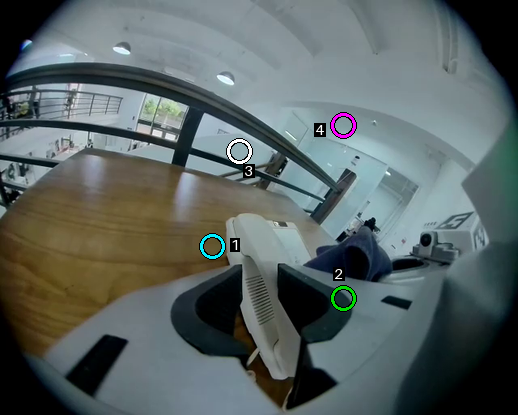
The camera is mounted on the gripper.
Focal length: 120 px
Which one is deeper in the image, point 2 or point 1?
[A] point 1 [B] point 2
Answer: A
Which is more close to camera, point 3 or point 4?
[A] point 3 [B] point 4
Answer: A
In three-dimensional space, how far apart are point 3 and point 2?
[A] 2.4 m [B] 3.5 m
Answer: A
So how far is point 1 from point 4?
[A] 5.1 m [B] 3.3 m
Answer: A
